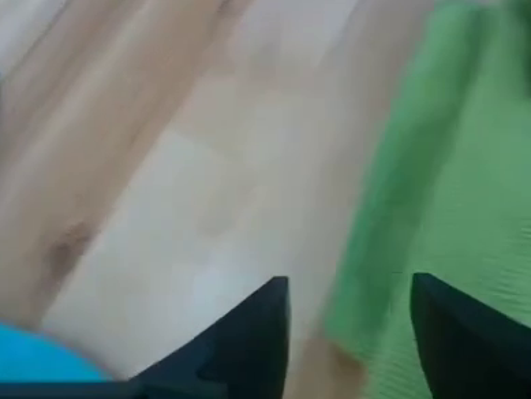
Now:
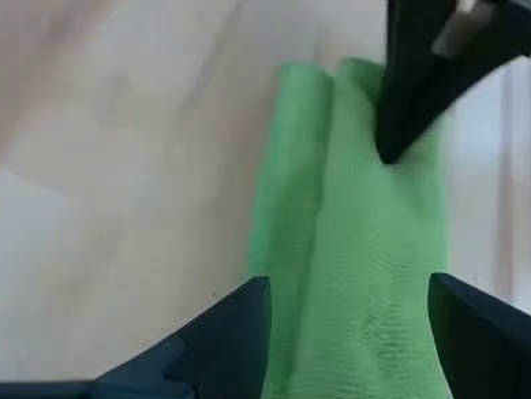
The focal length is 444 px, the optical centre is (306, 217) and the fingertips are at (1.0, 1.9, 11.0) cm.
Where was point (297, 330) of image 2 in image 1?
[399, 280]
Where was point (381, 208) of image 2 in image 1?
[525, 158]
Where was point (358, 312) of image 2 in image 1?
[466, 275]
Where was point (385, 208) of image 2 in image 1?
out of view
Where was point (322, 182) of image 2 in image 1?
[455, 131]
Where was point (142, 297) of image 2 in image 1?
[271, 239]
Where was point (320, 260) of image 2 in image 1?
[433, 216]
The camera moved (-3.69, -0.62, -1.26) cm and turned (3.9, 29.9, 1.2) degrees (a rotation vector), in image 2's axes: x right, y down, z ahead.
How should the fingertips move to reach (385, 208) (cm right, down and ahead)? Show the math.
Same point in image 1: out of view, so can't triangulate
Depth by eye ≈ 18.7 cm
Right of the camera = (x - centre x) × depth / focal length = (385 - 306) × 18.7 / 444 = 3.3 cm
Down from the camera = (y - centre y) × depth / focal length = (208 - 217) × 18.7 / 444 = -0.4 cm
Offset = (right, down, depth) - fingertips = (3.3, -0.4, 18.7) - (1.0, 1.9, 11.0) = (2.3, -2.3, 7.7) cm
Between the fingers? no
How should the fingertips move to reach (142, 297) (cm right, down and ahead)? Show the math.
Same point in image 1: (271, 239)
Lens distortion: small
Corrected for the turn = (271, 239) rotated by (-3.9, -29.9, -1.2) degrees = (2, 282)
Shift in x = 2 - 142 = -140 px
Pixels from centre = 2 - 306 = -304 px
Depth = (focal length × move right - pixels from centre × move ahead) / shift = (444 × (-3.69) - (-304) × (-1.26)) / (-140) = (-1638.36 - 383.04) / (-140) = -2021.4 / (-140) = 14.4 cm
Right of the camera = (x - centre x) × depth / focal length = (142 - 306) × 14.4 / 444 = -5.3 cm
Down from the camera = (y - centre y) × depth / focal length = (297 - 217) × 14.4 / 444 = 2.6 cm
Offset = (right, down, depth) - fingertips = (-5.3, 2.6, 14.4) - (1.0, 1.9, 11.0) = (-6.3, 0.7, 3.4) cm
Between the fingers? no
